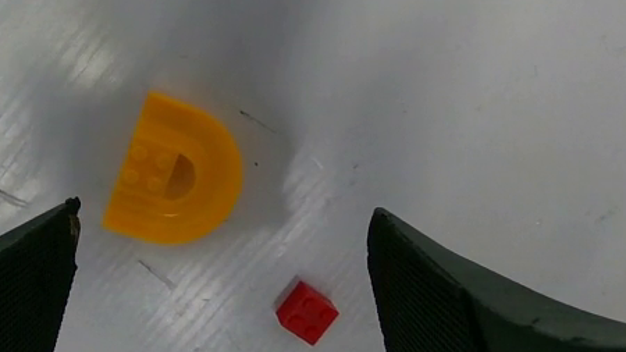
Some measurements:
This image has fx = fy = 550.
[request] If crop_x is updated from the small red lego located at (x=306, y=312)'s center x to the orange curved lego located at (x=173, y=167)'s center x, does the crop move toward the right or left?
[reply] left
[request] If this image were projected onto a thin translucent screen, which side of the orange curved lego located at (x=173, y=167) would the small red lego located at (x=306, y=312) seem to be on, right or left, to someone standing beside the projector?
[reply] right
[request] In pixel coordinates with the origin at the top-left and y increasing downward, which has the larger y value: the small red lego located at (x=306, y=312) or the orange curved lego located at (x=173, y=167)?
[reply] the small red lego
